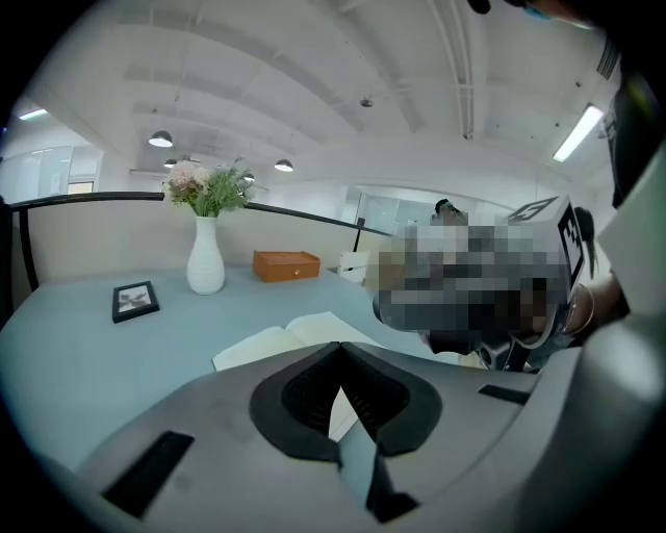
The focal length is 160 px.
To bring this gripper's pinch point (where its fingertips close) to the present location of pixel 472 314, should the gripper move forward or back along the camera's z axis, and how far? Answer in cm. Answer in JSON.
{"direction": "back", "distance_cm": 3.6}

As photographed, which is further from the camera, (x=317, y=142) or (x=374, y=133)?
(x=317, y=142)

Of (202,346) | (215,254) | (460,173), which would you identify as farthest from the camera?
(460,173)

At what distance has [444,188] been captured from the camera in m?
2.746

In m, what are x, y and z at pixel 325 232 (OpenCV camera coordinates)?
(-0.075, -0.210, 0.975)

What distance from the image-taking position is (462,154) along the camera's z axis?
2.346 metres

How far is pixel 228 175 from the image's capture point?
0.932 feet

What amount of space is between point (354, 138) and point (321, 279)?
181.33 inches

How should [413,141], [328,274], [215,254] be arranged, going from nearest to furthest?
[215,254] → [328,274] → [413,141]

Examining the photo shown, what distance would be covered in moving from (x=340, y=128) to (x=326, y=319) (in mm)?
4864

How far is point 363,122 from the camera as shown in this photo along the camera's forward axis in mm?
3069

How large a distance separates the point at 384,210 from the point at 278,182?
379.3cm

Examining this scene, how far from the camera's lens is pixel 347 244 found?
119.9cm

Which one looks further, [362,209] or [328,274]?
[362,209]

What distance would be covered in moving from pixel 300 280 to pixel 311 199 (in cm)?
463.3

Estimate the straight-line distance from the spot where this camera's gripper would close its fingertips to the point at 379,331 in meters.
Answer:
0.315

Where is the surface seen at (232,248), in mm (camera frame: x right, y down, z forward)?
(-426, -72, 571)

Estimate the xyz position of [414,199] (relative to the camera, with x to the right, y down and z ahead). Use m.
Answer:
(2.077, -1.789, 3.787)

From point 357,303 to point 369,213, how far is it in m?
4.607

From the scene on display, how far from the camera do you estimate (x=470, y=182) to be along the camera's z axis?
7.886ft

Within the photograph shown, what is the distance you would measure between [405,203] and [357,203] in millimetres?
1506

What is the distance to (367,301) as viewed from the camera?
21.59 inches

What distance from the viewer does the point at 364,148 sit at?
349.6cm

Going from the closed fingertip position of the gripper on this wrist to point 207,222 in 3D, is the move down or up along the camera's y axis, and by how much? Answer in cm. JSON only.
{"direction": "up", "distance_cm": 15.9}

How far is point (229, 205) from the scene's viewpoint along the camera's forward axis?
1.112 ft

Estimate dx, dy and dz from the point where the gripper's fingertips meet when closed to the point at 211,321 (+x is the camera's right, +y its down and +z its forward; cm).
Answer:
(-27.3, 6.3, 16.1)

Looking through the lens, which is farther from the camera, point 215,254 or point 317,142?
point 317,142
